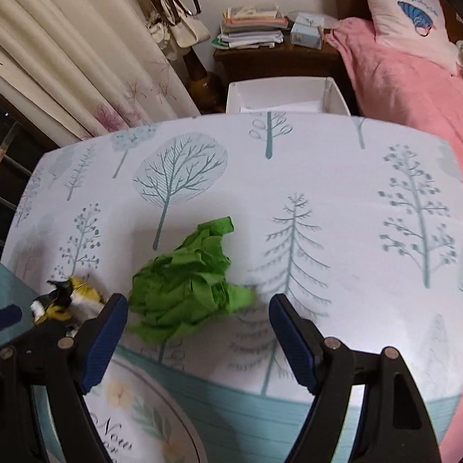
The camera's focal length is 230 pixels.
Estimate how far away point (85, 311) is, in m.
0.15
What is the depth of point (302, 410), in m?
0.10
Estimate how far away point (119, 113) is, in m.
0.52
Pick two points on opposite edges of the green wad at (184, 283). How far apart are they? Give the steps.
Actual span ~ 4.6 cm
Endpoints: (170, 253), (202, 323)
Span in the image = sqrt((202 - 170)**2 + (323 - 253)**2) = 77 px
